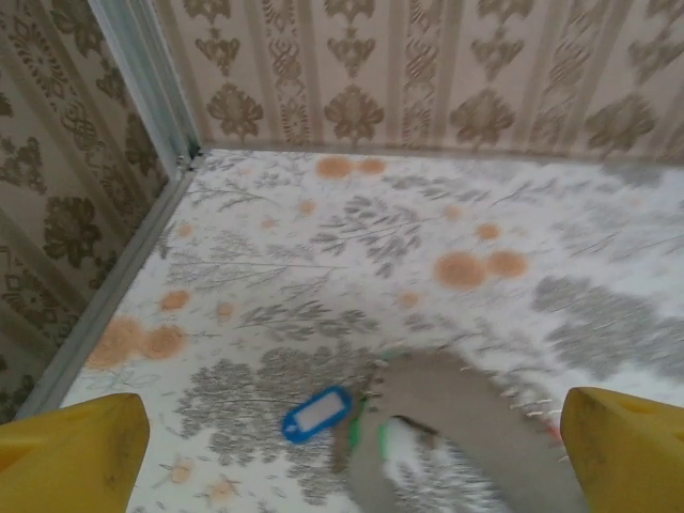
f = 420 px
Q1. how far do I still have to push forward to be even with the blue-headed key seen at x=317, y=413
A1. Approximately 13.2 centimetres

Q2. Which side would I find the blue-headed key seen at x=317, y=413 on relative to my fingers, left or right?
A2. Left

